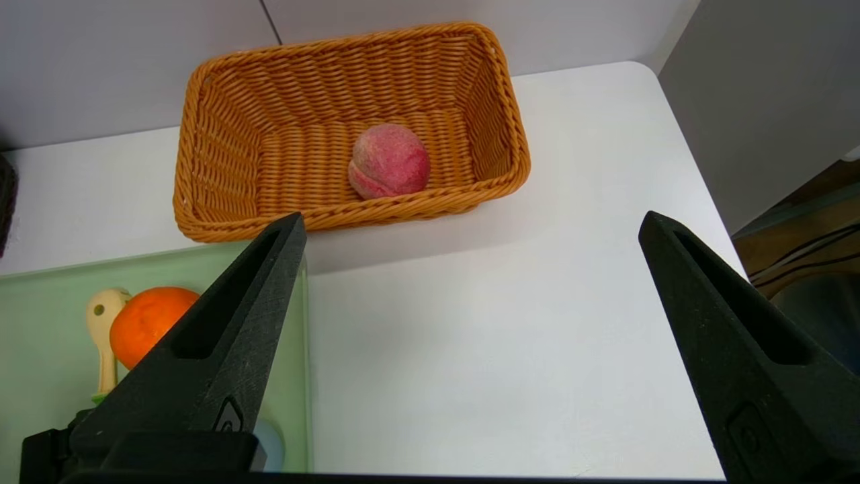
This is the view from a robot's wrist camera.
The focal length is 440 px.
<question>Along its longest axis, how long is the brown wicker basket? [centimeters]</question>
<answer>29.4 centimetres</answer>
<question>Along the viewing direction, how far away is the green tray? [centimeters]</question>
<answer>39.3 centimetres</answer>
